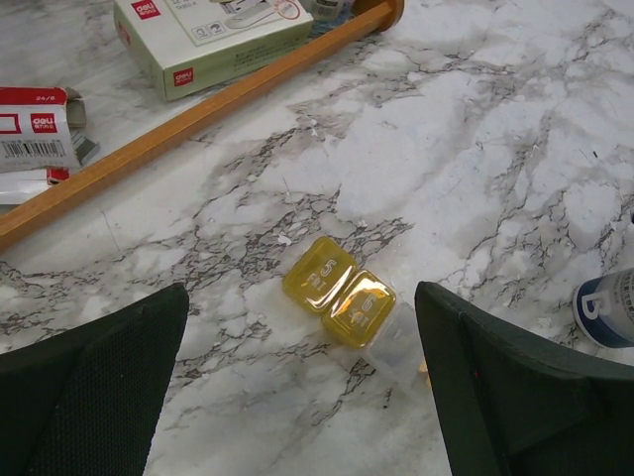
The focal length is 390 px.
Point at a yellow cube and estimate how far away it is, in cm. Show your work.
Position in the image: (318, 277)
Opposite edges: (297, 302), (342, 249)
Span in pixels = sqrt((342 - 297)**2 + (302 - 249)**2) = 70 px
True span ~ 4.0 cm
Depth = focal length * true span / span in pixels = 390 * 4.0 / 70 = 22.3 cm
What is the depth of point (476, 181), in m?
0.301
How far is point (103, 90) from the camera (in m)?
0.249
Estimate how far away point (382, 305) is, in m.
0.220
